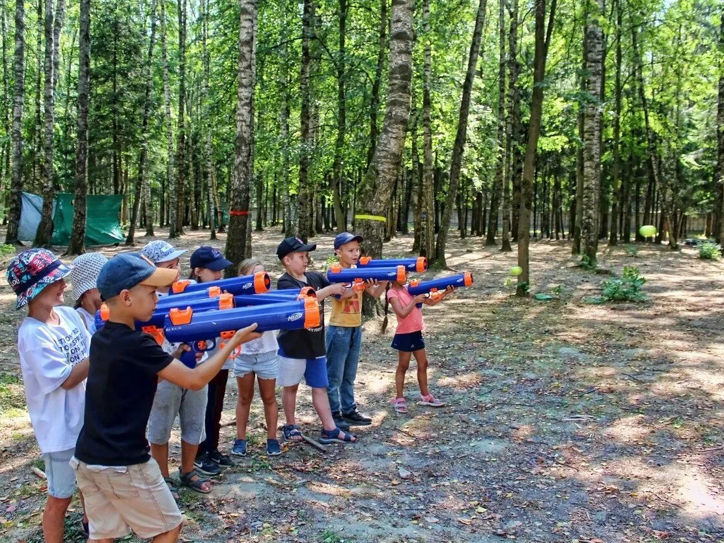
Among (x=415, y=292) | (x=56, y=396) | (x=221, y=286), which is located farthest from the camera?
(x=415, y=292)

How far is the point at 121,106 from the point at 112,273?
86.8ft

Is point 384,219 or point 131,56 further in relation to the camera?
point 131,56

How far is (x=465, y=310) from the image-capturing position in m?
12.2

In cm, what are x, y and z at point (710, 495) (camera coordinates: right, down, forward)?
(254, 164, 435)

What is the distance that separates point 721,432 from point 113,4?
28.5 metres

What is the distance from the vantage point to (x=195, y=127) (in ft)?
81.5

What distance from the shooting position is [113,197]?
75.1ft

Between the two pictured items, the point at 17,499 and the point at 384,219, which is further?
the point at 384,219

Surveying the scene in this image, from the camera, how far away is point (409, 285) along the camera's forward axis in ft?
20.0

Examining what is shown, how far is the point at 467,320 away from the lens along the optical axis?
11269mm

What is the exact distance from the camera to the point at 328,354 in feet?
19.3

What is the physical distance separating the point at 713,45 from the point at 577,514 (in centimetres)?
1579

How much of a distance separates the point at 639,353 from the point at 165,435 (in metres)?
6.72

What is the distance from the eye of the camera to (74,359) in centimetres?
342

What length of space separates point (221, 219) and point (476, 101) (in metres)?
15.7

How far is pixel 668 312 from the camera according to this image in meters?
11.3

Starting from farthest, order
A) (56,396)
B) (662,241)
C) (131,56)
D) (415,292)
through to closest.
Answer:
(662,241) → (131,56) → (415,292) → (56,396)

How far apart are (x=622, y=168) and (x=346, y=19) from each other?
2026 cm

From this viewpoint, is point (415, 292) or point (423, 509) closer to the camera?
point (423, 509)

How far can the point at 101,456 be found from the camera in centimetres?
275

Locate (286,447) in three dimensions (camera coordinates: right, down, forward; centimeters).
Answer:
(-68, 158, 533)

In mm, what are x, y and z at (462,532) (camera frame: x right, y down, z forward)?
(674, 1747, 3980)
